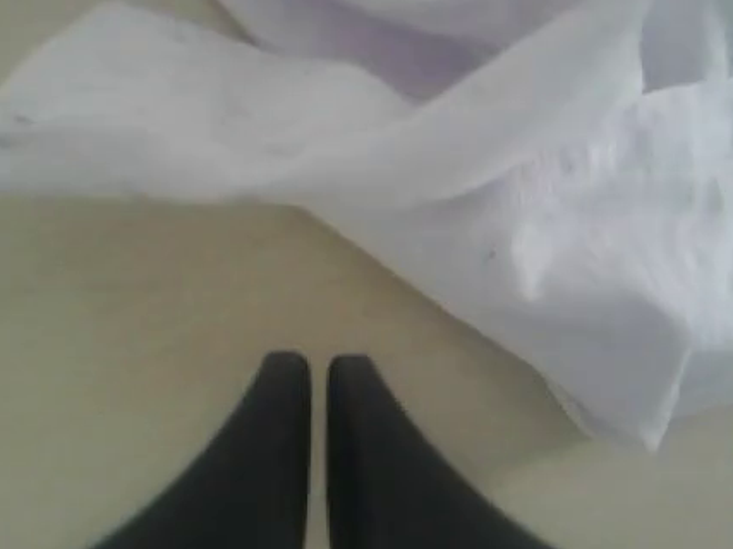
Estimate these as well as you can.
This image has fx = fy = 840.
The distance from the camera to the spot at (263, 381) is 4.1 inches.
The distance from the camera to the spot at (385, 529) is 2.8 inches.
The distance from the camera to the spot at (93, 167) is 7.6 inches.
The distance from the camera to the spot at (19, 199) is 7.5 inches.
